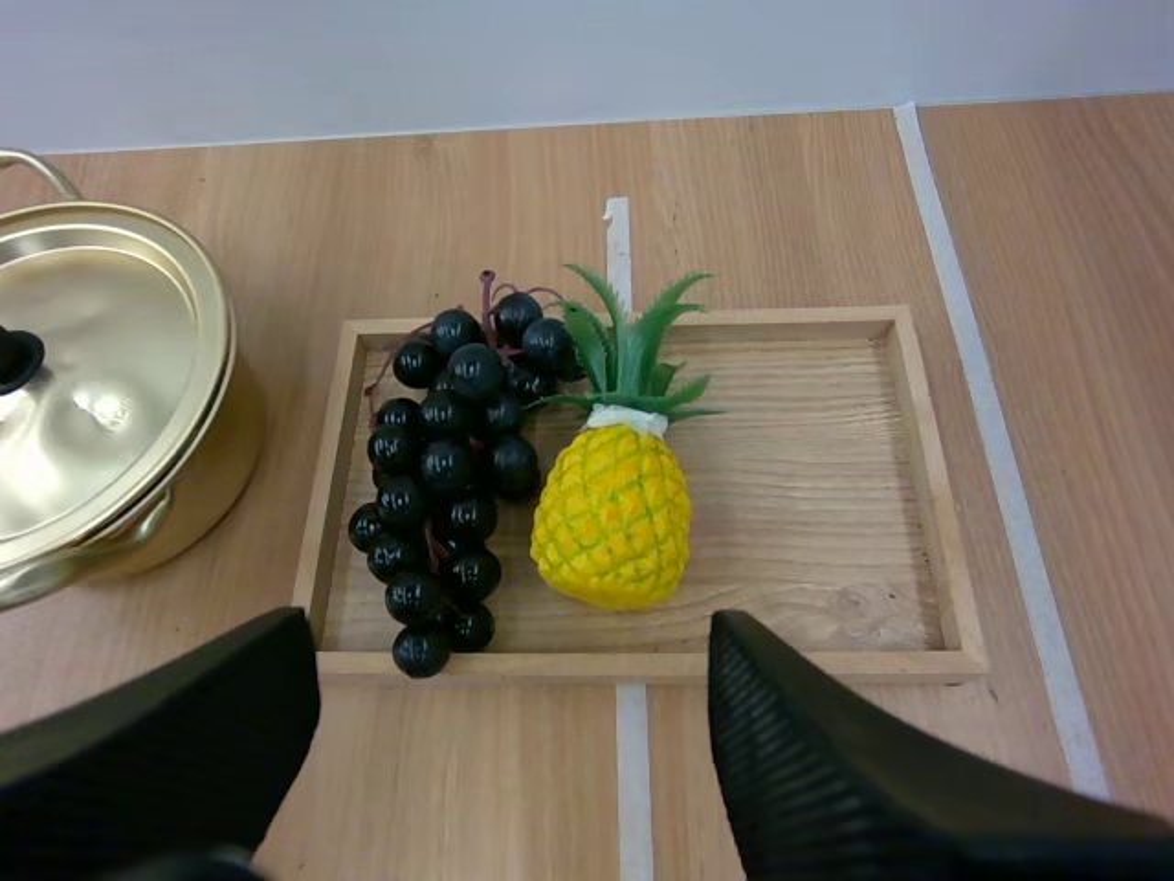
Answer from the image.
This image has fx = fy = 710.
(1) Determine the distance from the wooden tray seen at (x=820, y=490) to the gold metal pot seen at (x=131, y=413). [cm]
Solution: 27.4 cm
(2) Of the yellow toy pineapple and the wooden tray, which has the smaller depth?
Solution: the yellow toy pineapple
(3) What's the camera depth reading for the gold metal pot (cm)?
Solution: 26.6 cm
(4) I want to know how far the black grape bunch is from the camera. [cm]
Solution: 26.3 cm
